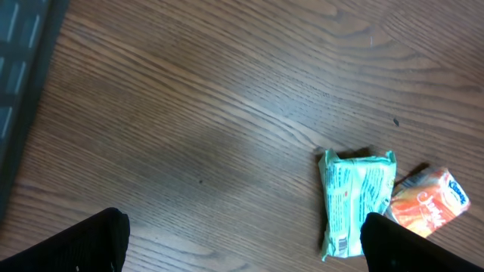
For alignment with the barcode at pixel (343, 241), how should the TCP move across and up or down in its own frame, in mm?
Right by 104 millimetres, down by 135 millimetres.

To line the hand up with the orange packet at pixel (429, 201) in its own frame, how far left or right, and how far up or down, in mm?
Right by 191 millimetres, down by 96 millimetres.

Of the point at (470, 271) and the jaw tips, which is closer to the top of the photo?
The jaw tips.

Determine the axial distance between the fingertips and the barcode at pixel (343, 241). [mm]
~108 millimetres.

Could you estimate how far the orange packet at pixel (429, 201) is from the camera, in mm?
~249 millimetres.

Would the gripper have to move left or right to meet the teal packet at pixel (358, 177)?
Right.

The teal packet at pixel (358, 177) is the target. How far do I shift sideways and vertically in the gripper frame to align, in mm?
Right by 114 millimetres, down by 69 millimetres.

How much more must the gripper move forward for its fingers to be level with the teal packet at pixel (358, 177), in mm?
~126 millimetres.

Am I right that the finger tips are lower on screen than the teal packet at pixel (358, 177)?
Yes.

